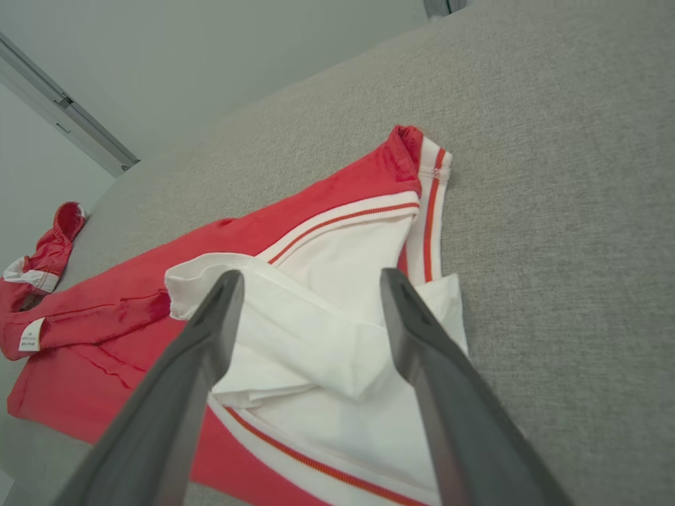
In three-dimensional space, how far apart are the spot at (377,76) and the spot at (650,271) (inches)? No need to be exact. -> Approximately 10 in.
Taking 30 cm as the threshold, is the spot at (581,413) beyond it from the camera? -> Nope.
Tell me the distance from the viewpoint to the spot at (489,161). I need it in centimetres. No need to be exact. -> Approximately 20 cm.
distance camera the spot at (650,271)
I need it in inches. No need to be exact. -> Approximately 5 in.
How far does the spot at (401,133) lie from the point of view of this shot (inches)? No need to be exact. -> Approximately 8 in.
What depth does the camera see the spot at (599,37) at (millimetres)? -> Approximately 217 mm.
